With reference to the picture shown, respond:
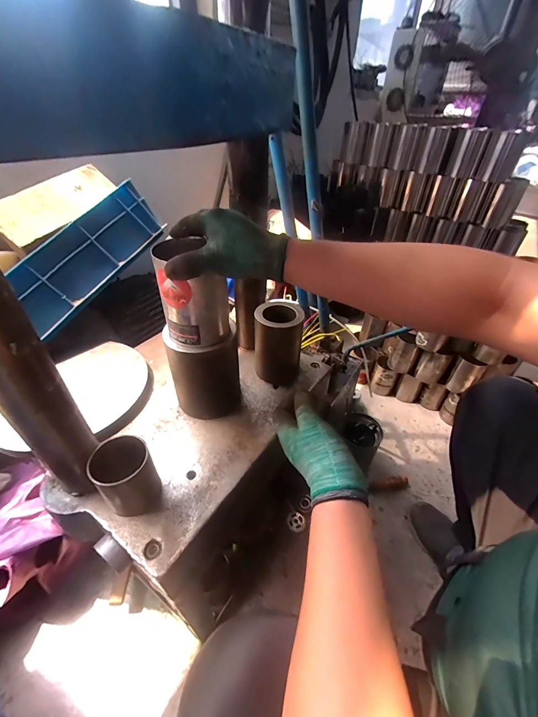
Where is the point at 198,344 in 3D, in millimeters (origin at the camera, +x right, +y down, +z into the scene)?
(-101, -20, 440)

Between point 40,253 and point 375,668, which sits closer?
point 375,668

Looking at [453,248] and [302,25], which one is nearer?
[453,248]

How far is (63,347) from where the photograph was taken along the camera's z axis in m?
0.701

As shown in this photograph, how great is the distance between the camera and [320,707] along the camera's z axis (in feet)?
0.710

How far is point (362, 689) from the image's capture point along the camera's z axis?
0.224 meters

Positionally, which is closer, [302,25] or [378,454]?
[302,25]

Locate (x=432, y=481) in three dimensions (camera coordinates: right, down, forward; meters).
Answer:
(0.490, 0.368, 0.923)

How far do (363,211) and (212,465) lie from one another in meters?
1.460

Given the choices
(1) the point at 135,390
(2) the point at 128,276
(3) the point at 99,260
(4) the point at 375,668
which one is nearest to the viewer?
(4) the point at 375,668

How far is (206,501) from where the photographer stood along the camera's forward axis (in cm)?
42.4

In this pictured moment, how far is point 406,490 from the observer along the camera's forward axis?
89.7 cm

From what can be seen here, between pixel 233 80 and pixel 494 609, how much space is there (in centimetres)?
58.2

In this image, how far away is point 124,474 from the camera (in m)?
0.371

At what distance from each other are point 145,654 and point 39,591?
10.54 inches

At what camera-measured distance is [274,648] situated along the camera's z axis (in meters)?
0.322

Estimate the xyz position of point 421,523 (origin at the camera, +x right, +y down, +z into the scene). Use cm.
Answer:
(39.6, 42.9, 80.3)

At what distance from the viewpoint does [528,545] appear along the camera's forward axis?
341 mm

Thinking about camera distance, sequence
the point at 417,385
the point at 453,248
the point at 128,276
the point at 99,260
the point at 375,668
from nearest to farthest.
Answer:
1. the point at 375,668
2. the point at 453,248
3. the point at 99,260
4. the point at 128,276
5. the point at 417,385

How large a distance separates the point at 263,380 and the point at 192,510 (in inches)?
10.48

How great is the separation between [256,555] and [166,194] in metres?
1.089

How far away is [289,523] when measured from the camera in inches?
31.75

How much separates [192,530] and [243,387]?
25.9 cm
